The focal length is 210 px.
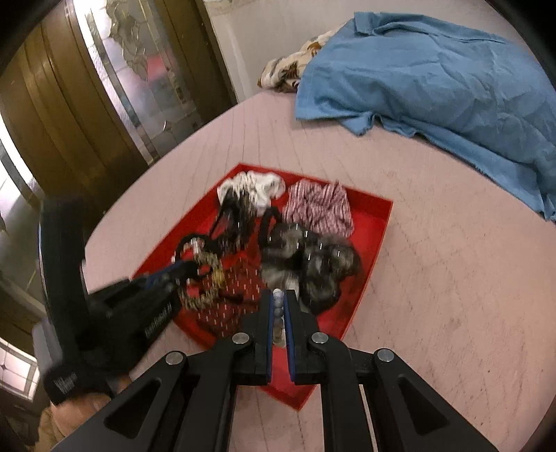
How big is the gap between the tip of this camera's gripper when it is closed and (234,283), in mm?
75

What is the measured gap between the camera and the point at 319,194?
0.241 m

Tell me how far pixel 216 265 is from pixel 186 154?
16.16 inches

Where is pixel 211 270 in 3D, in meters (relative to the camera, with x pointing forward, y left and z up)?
(0.205, 0.062, -0.030)

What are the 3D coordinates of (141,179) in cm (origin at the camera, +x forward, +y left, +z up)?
(47.7, 35.8, 16.1)

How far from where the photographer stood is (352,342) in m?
0.173

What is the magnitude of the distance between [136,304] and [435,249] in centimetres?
30.7

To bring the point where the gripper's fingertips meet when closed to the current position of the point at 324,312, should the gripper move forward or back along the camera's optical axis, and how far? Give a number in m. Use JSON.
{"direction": "forward", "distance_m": 0.064}

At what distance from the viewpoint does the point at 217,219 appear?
23.8cm

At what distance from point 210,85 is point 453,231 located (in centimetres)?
112.5

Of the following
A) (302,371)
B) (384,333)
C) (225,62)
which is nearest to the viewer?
(302,371)

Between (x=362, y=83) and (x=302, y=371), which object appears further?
(x=362, y=83)

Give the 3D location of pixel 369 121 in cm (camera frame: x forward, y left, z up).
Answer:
(38.5, -21.2, 26.1)

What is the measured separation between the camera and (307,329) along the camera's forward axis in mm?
83

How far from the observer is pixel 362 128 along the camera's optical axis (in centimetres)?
37.0

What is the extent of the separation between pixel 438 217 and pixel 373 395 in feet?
0.922

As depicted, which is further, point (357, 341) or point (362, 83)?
point (362, 83)

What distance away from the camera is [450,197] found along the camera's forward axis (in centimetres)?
24.7

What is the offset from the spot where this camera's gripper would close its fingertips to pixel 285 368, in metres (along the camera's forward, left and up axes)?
(0.039, -0.009, -0.080)

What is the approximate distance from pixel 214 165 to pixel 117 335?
384 mm

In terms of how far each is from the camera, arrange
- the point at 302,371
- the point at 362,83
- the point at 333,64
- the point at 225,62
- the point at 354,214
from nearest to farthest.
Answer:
the point at 302,371, the point at 354,214, the point at 362,83, the point at 333,64, the point at 225,62

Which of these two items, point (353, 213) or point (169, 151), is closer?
point (353, 213)

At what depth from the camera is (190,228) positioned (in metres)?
0.281

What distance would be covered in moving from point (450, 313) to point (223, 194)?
0.318m

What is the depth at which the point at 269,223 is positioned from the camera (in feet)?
0.724

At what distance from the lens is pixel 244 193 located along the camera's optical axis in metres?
0.262

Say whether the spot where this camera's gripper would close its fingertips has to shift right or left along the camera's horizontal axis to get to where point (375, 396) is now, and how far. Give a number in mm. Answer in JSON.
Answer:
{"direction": "right", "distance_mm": 32}
